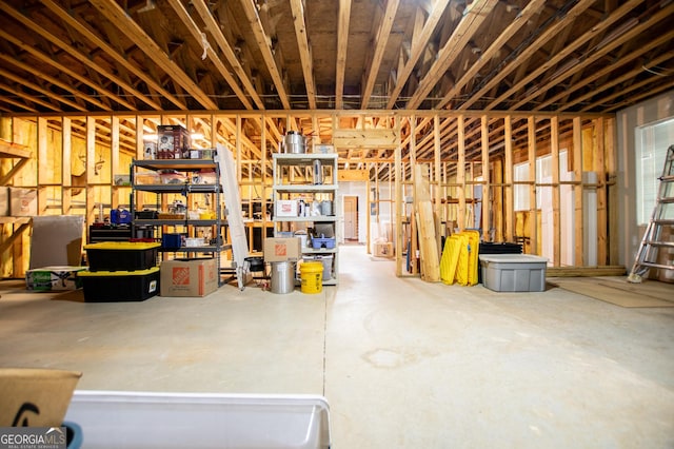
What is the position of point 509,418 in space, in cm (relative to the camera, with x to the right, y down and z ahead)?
(89, 100, 143)

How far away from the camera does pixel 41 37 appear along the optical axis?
3787 mm

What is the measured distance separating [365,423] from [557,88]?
640 centimetres

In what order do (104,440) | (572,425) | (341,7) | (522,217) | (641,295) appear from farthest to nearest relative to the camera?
(522,217) → (641,295) → (341,7) → (572,425) → (104,440)

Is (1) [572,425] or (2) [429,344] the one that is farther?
(2) [429,344]

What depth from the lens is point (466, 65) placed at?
4379 mm

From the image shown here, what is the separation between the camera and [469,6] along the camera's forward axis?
3053mm

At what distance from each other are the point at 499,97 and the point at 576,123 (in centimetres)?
201

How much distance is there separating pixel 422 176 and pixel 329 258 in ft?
7.88

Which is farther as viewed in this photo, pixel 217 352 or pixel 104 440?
pixel 217 352

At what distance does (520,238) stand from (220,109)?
756 cm

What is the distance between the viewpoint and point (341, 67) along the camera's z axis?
4008mm

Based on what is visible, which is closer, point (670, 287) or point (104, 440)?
point (104, 440)

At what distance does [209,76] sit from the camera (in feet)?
16.3

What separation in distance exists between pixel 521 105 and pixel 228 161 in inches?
226

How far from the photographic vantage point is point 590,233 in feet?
18.7

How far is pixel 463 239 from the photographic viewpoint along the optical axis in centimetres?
438

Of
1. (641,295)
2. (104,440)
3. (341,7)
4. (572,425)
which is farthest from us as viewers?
(641,295)

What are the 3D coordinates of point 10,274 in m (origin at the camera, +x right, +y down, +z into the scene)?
(-6.25, 0.96, 5.30)

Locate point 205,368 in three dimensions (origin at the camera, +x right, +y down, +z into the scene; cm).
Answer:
(-90, 99, 191)

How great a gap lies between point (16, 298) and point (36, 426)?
5077 mm

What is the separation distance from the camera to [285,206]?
4.54 meters

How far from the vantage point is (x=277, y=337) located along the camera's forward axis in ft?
8.02
